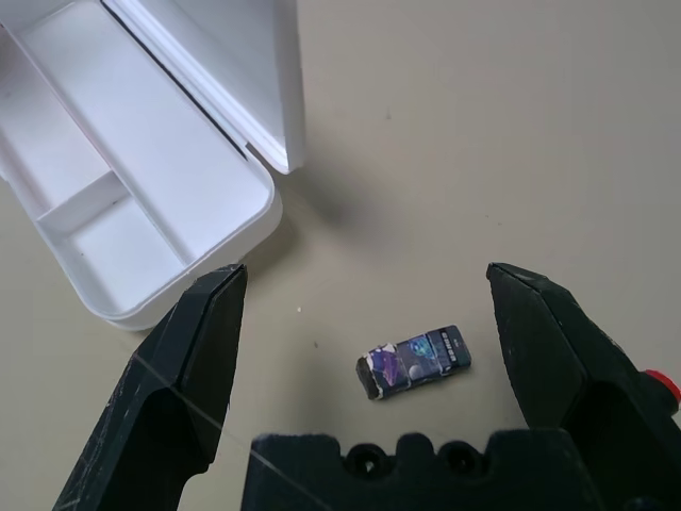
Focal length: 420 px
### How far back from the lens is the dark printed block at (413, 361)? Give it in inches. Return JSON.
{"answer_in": 6.0}

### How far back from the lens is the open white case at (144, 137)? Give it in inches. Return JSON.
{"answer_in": 8.4}

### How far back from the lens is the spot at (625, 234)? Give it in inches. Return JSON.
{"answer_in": 7.7}

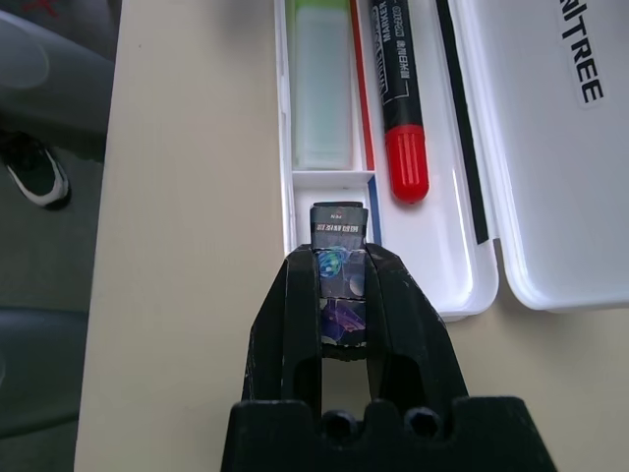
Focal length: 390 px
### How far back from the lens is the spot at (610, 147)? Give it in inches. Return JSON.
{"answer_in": 4.9}

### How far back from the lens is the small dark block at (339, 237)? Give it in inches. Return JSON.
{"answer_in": 4.6}

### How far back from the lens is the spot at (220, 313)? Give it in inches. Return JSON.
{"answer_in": 6.1}

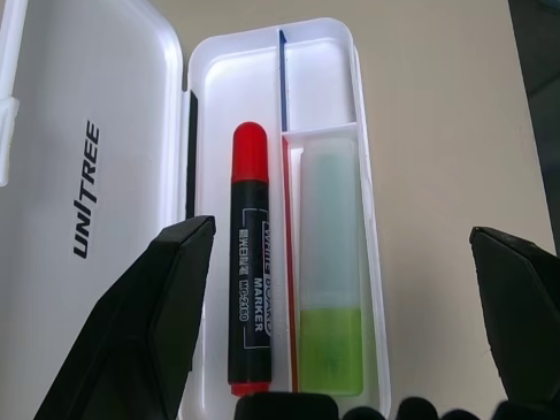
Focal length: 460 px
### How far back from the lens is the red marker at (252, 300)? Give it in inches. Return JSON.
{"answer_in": 7.5}

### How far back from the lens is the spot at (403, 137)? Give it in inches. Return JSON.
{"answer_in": 8.4}

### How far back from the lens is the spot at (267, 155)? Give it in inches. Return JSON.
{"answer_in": 8.6}

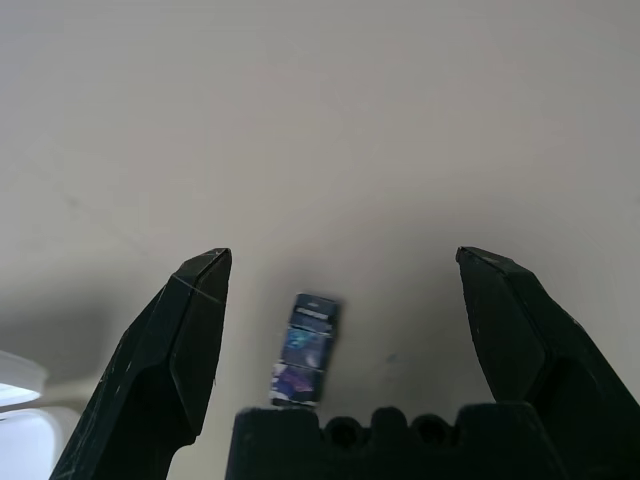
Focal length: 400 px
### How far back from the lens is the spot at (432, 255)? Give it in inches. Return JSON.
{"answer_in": 6.5}

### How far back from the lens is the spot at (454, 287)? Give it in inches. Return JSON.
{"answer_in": 6.2}

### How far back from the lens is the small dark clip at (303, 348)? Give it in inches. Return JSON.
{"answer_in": 5.5}

